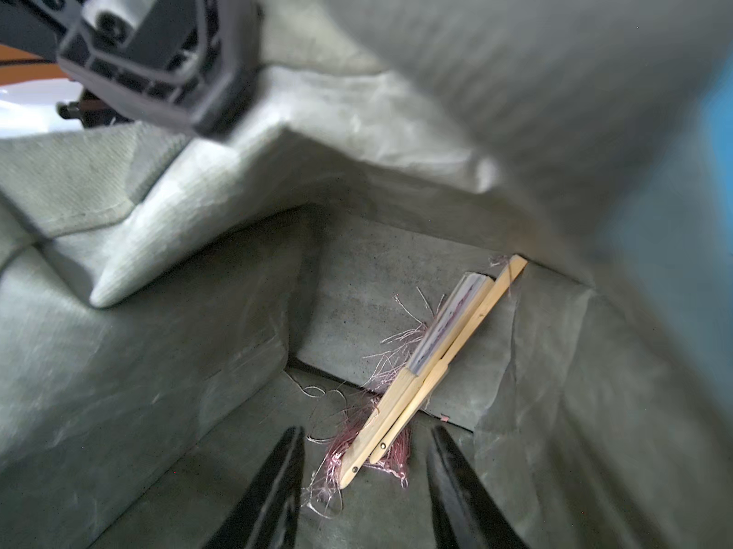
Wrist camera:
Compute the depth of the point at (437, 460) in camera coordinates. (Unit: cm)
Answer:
8.5
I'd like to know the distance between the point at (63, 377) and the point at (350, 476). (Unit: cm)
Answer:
24.7
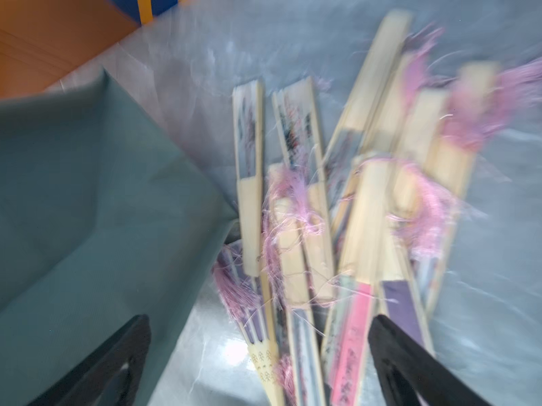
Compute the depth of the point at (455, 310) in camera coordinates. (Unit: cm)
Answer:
19.6
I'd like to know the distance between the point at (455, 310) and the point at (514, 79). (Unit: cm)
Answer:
17.4
